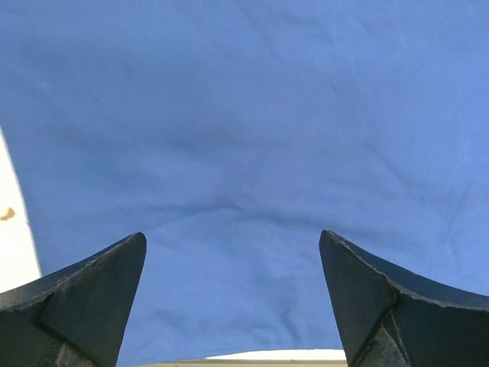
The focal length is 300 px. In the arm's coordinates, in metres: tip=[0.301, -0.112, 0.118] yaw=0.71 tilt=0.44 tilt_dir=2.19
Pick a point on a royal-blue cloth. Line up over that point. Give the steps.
Royal-blue cloth: pixel (226, 129)
Spot straight below the gripper: (232, 167)
Error right in the picture: about -0.004 m
Error up in the picture: about 0.030 m
Picture right, in the arm's axes = (cos(yaw), sin(yaw)) = (cos(0.71), sin(0.71)) = (0.758, 0.652)
Picture up, in the arm's axes = (-sin(yaw), cos(yaw)) = (-0.652, 0.758)
Move = error right * picture right + error up * picture up = -0.004 * (0.758, 0.652) + 0.030 * (-0.652, 0.758) = (-0.023, 0.020) m
Target = tip + move = (0.301, -0.112) + (-0.023, 0.020) = (0.278, -0.092) m
Distance to move = sqrt((-0.023)^2 + 0.020^2) = 0.030 m
Lined up before moving (within 0.02 m)? 0.030 >= 0.02, so no
